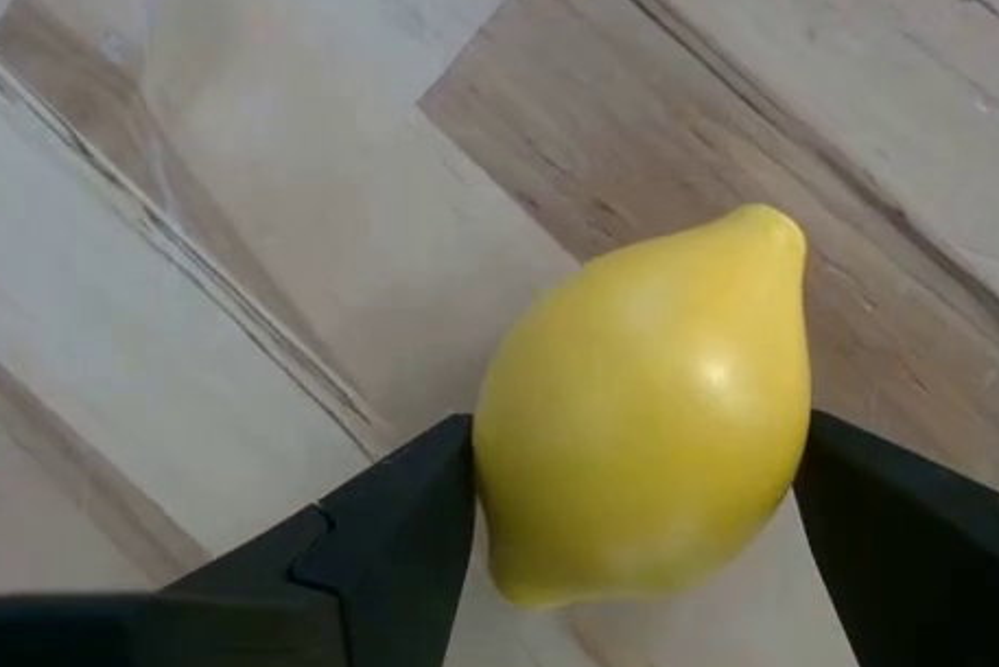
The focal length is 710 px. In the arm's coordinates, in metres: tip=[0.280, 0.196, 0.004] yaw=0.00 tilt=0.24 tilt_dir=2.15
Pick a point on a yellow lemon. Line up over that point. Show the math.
Yellow lemon: pixel (645, 407)
Where the gripper would land: (649, 436)
Error right in the image ≈ 0.000 m
Error up in the image ≈ 0.010 m
Image right, in the arm's axes = (cos(yaw), sin(yaw)) = (cos(0.00), sin(0.00)) = (1.000, 0.000)
Image up, in the arm's axes = (-sin(yaw), cos(yaw)) = (0.000, 1.000)
Move = error right · image right + error up · image up = 0.000 · (1.000, 0.000) + 0.010 · (0.000, 1.000) = (0.000, 0.010) m
Target = tip + move = (0.280, 0.196) + (0.000, 0.010) = (0.280, 0.206) m
Distance to move = √(0.000² + 0.010²) = 0.010 m
Lined up to begin with (within 0.02 m)? 0.010 < 0.02, so yes
